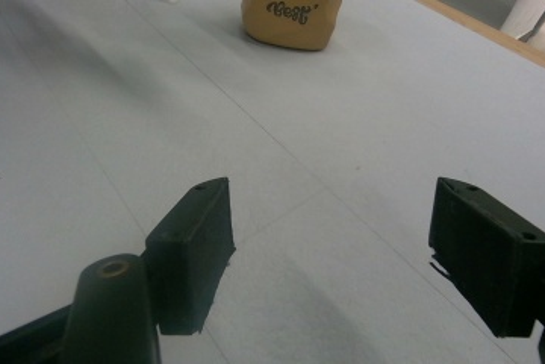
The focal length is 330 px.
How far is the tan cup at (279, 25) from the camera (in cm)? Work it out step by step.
Physical span ≈ 7.7 cm
Opposite edges: (242, 25), (335, 25)
Apparent span = 335 - 242 = 93 px
Depth = focal length * physical span / apparent span = 330 * 7.7 / 93 = 27.3 cm
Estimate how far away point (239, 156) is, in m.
0.19
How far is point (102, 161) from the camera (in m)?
0.18
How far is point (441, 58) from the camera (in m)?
0.31
